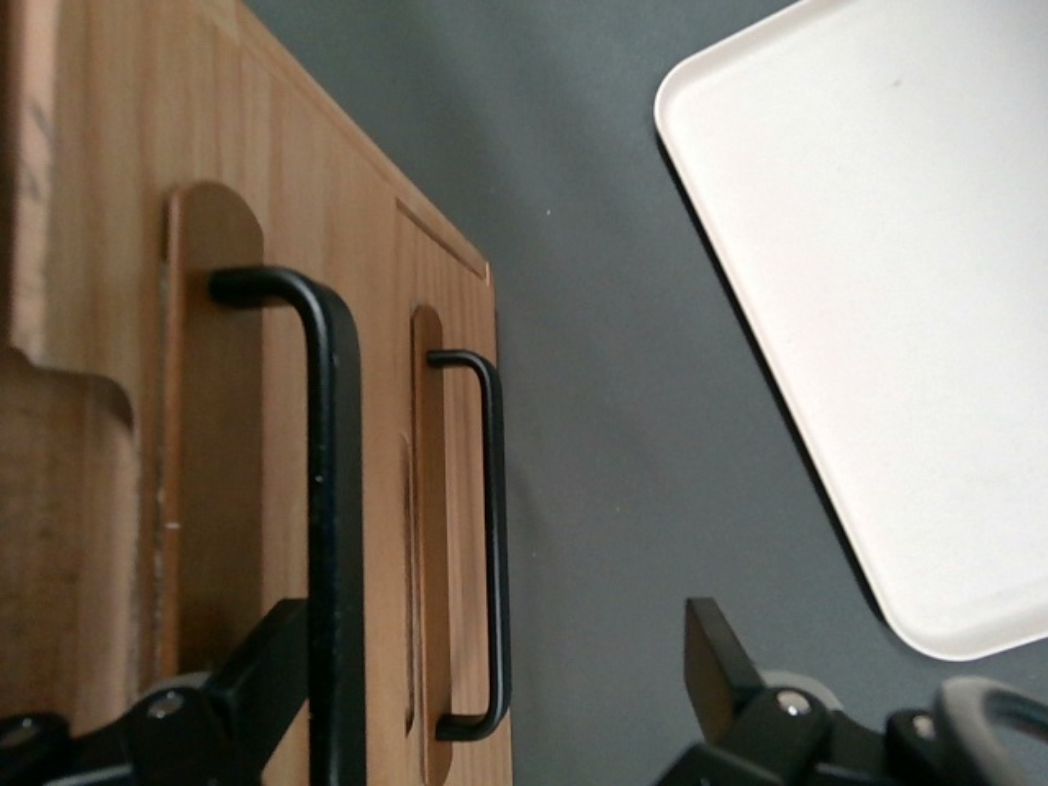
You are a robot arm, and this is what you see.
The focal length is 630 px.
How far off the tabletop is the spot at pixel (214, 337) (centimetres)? It's 28.2cm up.
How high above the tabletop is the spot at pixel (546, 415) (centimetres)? Its height is 0.0cm.
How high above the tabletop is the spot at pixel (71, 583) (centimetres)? It's 30.8cm up.
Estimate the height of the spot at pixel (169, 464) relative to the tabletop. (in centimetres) Its height is 29.4cm.
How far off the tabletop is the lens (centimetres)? It's 40.1cm up.
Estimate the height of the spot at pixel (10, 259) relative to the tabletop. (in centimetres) Its height is 32.1cm.
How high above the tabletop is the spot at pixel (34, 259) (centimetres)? It's 32.0cm up.
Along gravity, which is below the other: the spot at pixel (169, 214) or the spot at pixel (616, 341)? The spot at pixel (616, 341) is lower.
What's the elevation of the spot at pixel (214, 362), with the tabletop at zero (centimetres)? It's 28.2cm up.
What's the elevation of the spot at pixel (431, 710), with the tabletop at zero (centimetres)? It's 14.2cm up.
